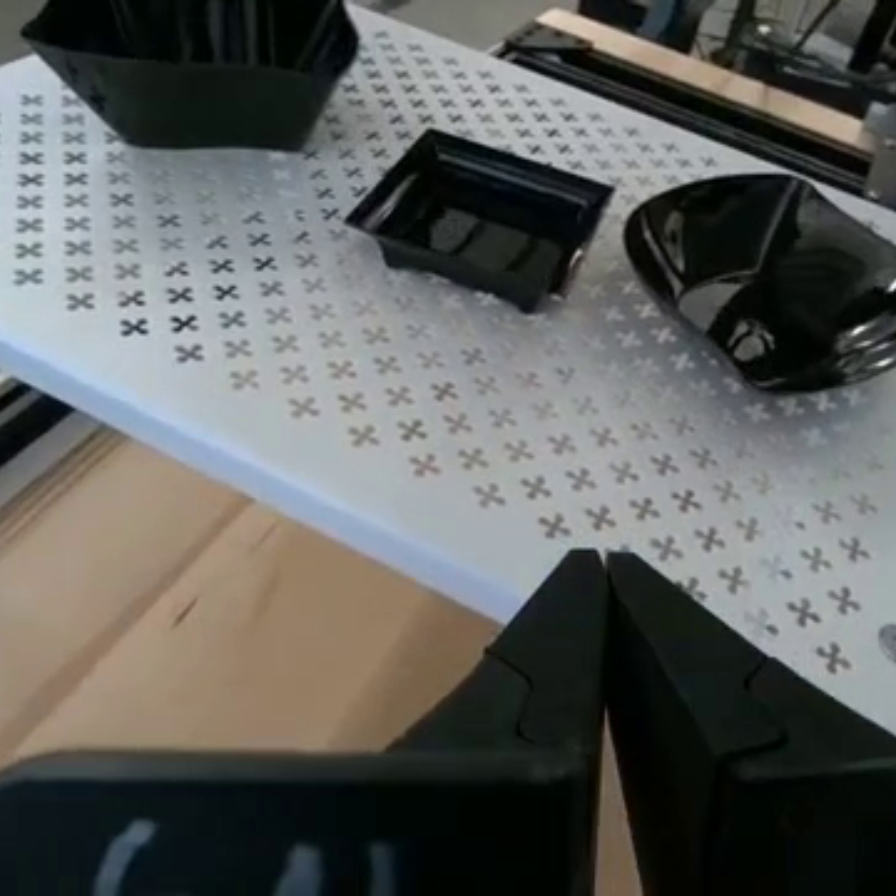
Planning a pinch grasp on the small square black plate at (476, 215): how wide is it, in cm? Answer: approximately 6.0 centimetres
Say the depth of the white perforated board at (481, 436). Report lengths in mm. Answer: approximately 189 millimetres
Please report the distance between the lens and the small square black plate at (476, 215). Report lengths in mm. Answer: approximately 237 millimetres
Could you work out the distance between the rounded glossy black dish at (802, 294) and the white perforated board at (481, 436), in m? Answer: approximately 0.095 metres
